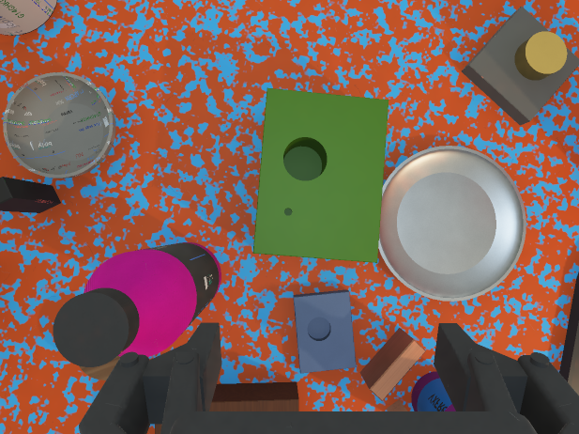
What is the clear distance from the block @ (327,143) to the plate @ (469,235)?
5 millimetres

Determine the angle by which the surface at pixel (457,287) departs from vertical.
68°

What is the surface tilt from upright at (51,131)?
90°

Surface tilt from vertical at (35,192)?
0°

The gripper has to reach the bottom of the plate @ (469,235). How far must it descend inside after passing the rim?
9 millimetres

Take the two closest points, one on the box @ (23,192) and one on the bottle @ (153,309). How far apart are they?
91 millimetres

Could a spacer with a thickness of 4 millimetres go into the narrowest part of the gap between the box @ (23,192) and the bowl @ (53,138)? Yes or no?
yes

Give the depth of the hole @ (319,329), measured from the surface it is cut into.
7 millimetres

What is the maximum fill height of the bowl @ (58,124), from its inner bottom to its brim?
24 millimetres

